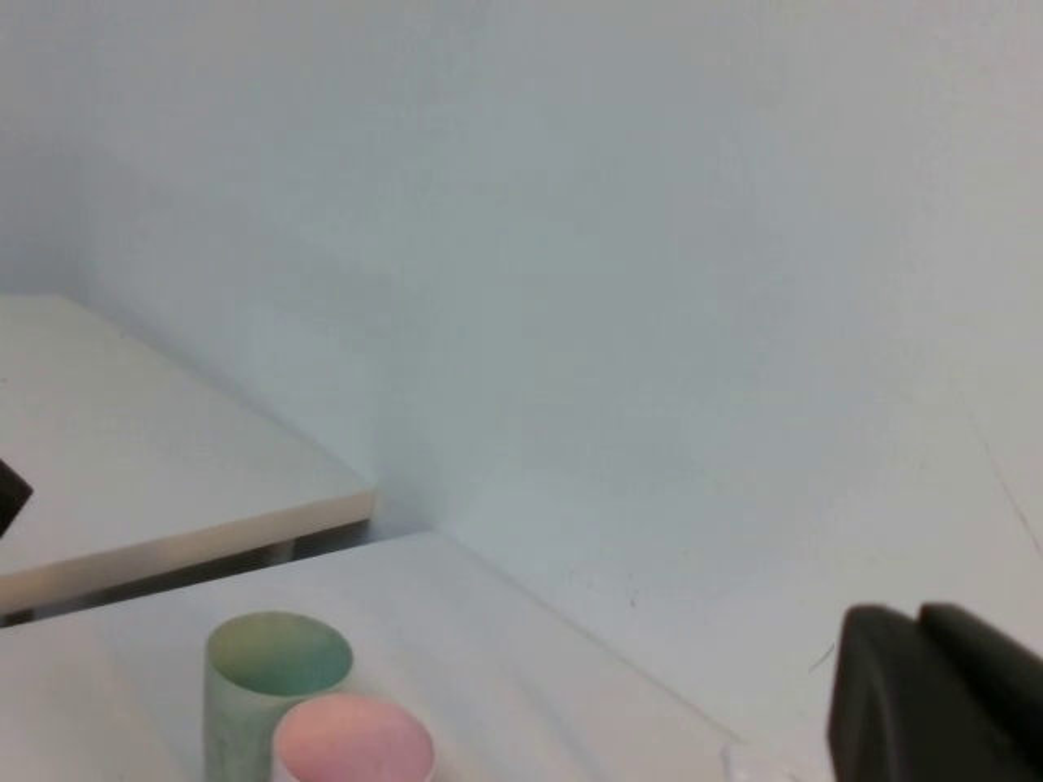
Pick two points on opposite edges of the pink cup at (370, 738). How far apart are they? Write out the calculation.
True span: about 7.2 cm
Endpoints: (274, 738), (429, 738)
Span in the image = 429 - 274 = 155 px
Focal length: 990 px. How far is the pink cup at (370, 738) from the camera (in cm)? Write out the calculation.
Distance = focal length * true span / span in the image = 990 * 7.2 / 155 = 46.0 cm
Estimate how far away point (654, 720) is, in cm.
65.6
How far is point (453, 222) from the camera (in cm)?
79.3
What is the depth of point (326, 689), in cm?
50.2
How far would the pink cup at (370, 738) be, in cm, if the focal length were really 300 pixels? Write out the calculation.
Distance = focal length * true span / span in the image = 300 * 7.2 / 155 = 13.9 cm
